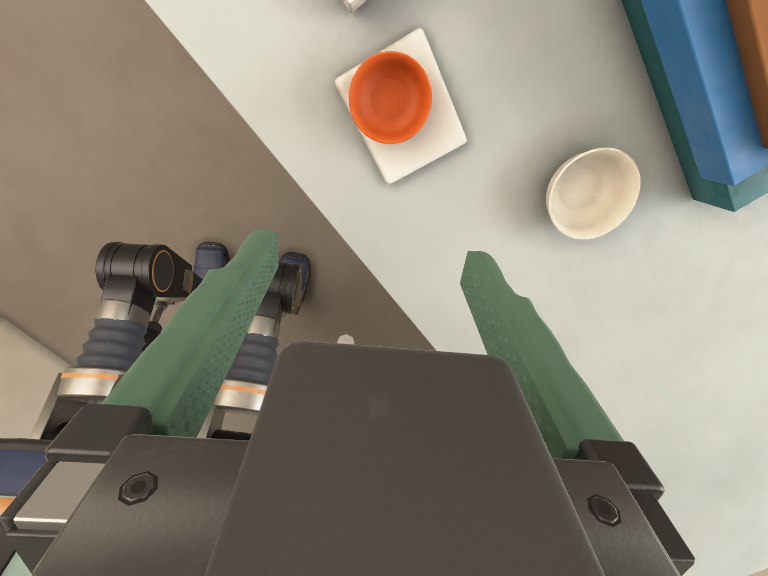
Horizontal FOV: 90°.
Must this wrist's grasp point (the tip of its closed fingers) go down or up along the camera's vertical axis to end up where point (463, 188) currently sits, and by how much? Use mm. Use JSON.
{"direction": "up", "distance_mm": 104}

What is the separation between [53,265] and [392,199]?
1.310 meters

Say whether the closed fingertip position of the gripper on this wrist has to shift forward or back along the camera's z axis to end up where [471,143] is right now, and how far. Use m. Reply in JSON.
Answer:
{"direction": "forward", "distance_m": 0.260}

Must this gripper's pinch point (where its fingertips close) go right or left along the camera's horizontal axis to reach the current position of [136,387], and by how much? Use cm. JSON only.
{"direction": "left", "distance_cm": 4.7}

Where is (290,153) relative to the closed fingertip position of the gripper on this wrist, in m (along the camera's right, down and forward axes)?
(-0.098, -0.136, 0.256)

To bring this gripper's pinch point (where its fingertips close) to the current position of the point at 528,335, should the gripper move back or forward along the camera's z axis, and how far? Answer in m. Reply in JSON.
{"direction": "back", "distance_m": 0.055}

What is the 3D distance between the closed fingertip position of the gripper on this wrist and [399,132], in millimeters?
272

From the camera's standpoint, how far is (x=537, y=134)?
0.427m

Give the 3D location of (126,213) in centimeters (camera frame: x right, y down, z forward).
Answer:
(-77.7, -22.5, 115.7)

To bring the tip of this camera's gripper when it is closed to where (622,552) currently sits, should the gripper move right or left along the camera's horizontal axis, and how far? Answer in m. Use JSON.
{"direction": "right", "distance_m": 0.038}

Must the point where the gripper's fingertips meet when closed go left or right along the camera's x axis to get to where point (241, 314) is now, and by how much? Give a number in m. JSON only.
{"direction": "left", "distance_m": 0.039}

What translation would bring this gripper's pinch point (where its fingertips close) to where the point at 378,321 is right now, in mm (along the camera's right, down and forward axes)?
(-15, 132, 1197)

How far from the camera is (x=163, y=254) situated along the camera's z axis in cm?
80.7

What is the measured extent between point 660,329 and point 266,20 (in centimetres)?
62.9

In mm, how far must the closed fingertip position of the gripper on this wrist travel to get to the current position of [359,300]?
1160

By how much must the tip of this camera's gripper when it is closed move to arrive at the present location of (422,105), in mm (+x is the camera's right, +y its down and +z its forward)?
(43, -169, 214)

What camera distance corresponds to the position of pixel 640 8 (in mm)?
359

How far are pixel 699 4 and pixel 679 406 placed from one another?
0.575 m

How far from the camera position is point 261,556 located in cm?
2.8

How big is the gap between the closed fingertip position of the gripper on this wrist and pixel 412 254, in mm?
320
